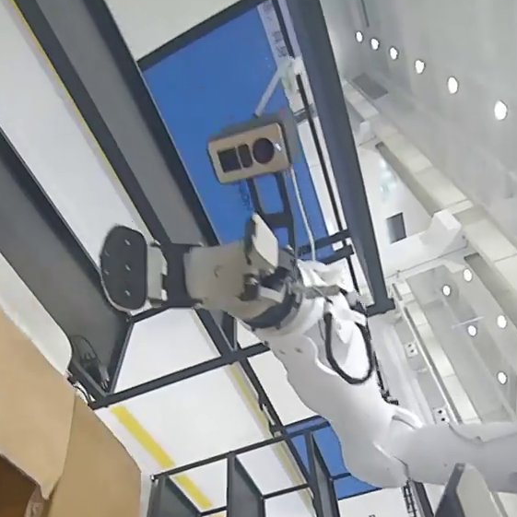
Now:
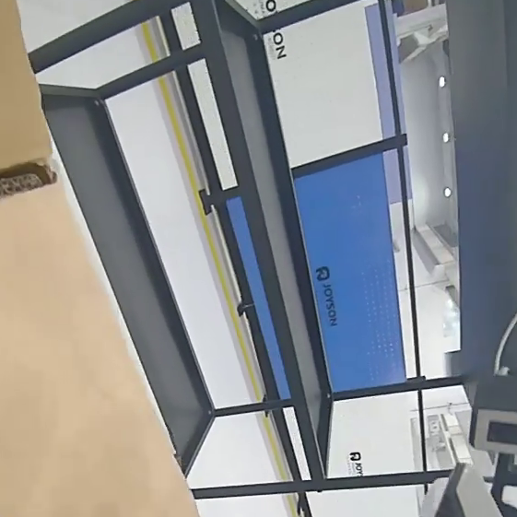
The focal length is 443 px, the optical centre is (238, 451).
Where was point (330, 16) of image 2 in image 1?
out of view
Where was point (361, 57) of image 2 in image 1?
out of view
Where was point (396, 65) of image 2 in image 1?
out of view
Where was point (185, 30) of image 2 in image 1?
out of view
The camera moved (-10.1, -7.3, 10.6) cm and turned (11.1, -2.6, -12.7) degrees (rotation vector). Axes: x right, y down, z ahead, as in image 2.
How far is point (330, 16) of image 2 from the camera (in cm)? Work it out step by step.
Match in image 1: out of view, so can't triangulate
Depth by eye ≈ 199.1 cm
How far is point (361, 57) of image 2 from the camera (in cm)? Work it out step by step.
Match in image 1: out of view, so can't triangulate
Depth by eye ≈ 206.9 cm
